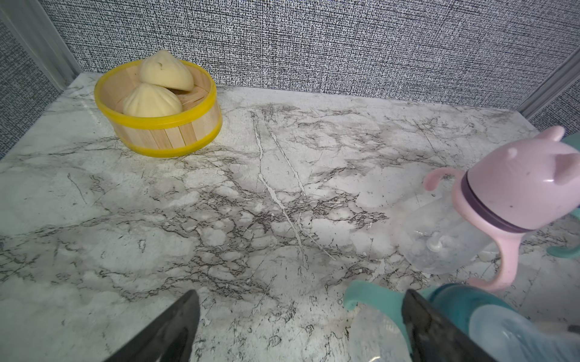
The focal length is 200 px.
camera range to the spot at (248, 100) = 41 centimetres
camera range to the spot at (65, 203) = 24 centimetres
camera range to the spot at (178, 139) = 29 centimetres
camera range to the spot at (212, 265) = 23 centimetres
